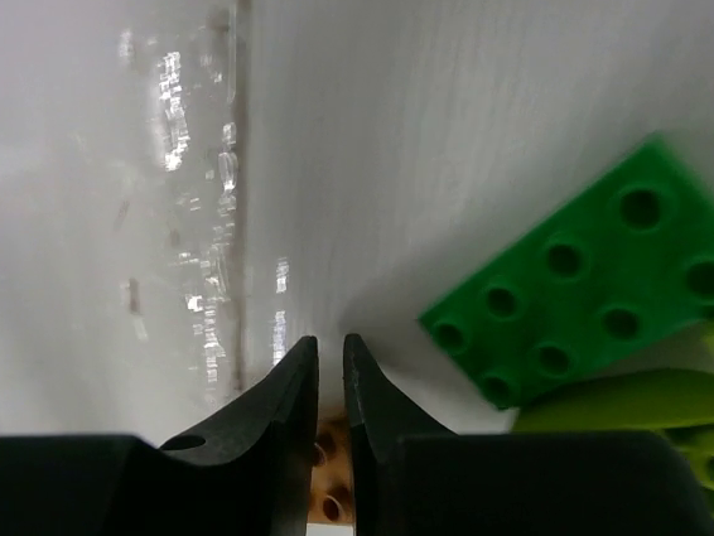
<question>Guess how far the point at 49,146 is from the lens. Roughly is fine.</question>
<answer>Approximately 19 centimeters.</answer>
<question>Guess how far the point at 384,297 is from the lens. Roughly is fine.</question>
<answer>Approximately 14 centimeters.</answer>
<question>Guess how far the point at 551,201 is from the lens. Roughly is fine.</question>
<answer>Approximately 10 centimeters.</answer>
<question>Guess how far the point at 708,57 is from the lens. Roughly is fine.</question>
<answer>Approximately 8 centimeters.</answer>
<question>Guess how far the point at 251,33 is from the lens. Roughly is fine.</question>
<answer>Approximately 12 centimeters.</answer>
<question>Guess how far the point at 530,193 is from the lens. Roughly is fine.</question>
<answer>Approximately 11 centimeters.</answer>
